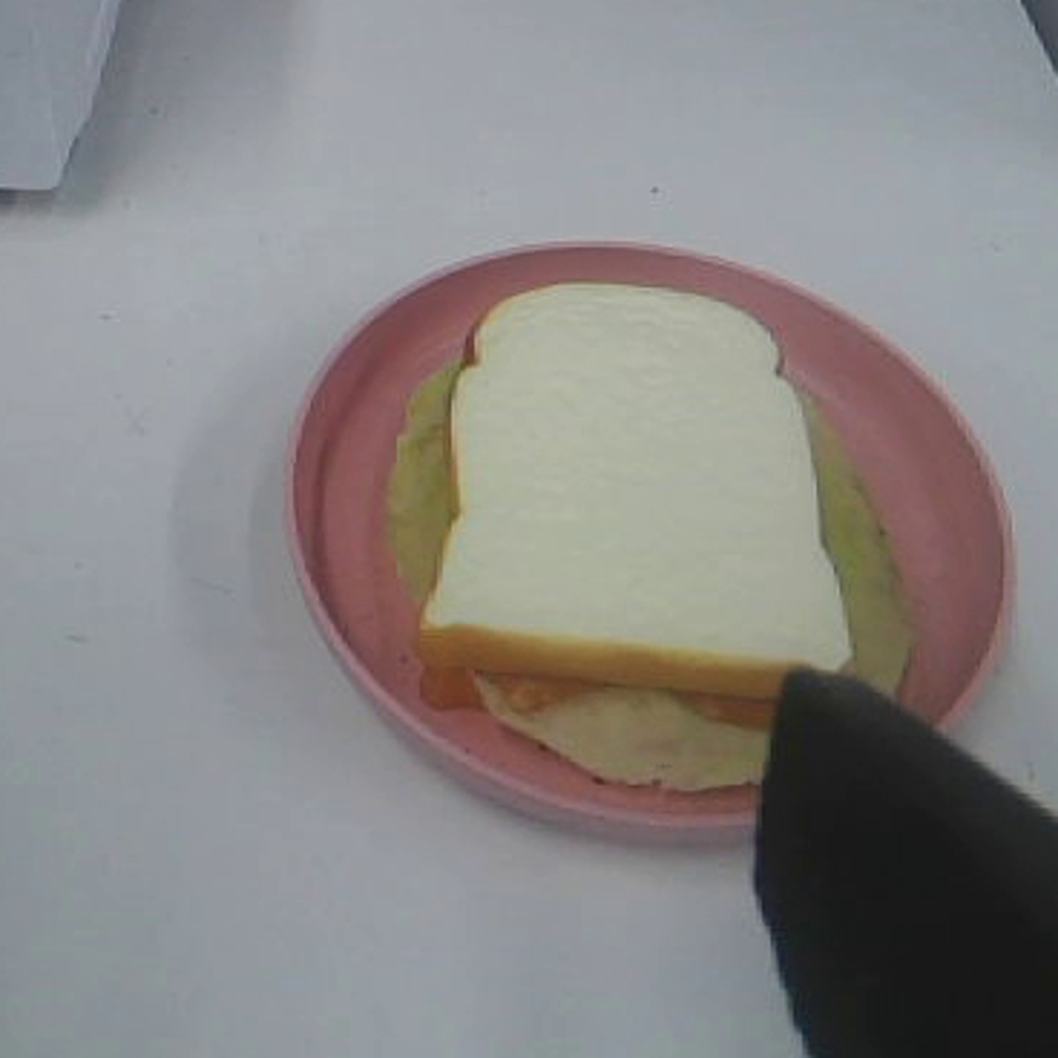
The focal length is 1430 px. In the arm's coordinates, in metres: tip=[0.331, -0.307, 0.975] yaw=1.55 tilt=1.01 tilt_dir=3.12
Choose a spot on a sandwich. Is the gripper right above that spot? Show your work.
Sandwich: pixel (639, 507)
Spot straight below the gripper: below the image
Gap right in the image ≈ 0.087 m
Gap up in the image ≈ 0.164 m
Image right, in the arm's axes = (cos(yaw), sin(yaw)) = (cos(1.55), sin(1.55)) = (0.021, 1.000)
Image up, in the arm's axes = (-sin(yaw), cos(yaw)) = (-1.000, 0.021)
Move = gap right * image right + gap up * image up = 0.087 * (0.021, 1.000) + 0.164 * (-1.000, 0.021) = (-0.162, 0.090) m
Goal = tip + move = (0.331, -0.307) + (-0.162, 0.090) = (0.169, -0.217) m
Length of the move = sqrt((-0.162)^2 + 0.090^2) = 0.185 m
Lined up (within 0.02 m)? 0.185 >= 0.02, so no
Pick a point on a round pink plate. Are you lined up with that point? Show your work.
Round pink plate: pixel (352, 550)
Spot straight below the gripper: below the image
Gap right in the image ≈ 0.011 m
Gap up in the image ≈ 0.177 m
Image right, in the arm's axes = (cos(yaw), sin(yaw)) = (cos(1.55), sin(1.55)) = (0.021, 1.000)
Image up, in the arm's axes = (-sin(yaw), cos(yaw)) = (-1.000, 0.021)
Move = gap right * image right + gap up * image up = 0.011 * (0.021, 1.000) + 0.177 * (-1.000, 0.021) = (-0.177, 0.015) m
Goal = tip + move = (0.331, -0.307) + (-0.177, 0.015) = (0.154, -0.292) m
Length of the move = sqrt((-0.177)^2 + 0.015^2) = 0.178 m
Lined up (within 0.02 m)? 0.178 >= 0.02, so no
